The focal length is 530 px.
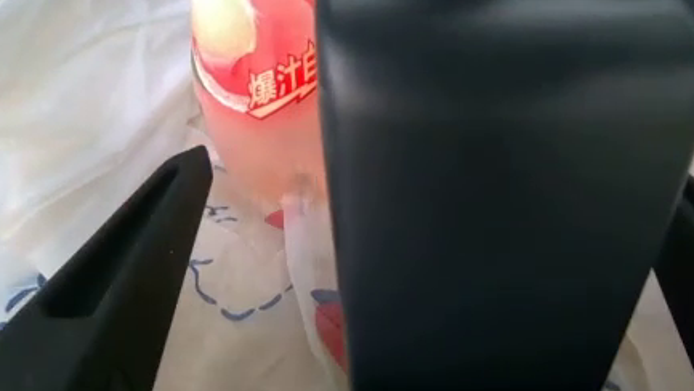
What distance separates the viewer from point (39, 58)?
0.182 meters

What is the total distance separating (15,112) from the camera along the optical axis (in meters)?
0.177

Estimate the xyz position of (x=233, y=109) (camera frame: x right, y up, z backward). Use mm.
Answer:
(-32, 24, -150)

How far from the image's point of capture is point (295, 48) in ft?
0.456

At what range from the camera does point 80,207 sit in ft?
0.544

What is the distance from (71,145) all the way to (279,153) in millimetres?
76

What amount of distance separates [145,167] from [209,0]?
0.231 feet

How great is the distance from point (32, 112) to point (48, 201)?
1.40 inches

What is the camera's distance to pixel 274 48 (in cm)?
13.8

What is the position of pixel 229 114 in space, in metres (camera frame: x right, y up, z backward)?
(-0.033, 0.023, -0.152)

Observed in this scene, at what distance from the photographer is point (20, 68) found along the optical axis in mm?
178

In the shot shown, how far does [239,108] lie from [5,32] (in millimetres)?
90

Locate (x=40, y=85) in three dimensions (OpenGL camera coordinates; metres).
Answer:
(-0.104, 0.038, -0.182)

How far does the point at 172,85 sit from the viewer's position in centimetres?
19.6

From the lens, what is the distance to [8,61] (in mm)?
176

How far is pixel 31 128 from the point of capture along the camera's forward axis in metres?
0.177
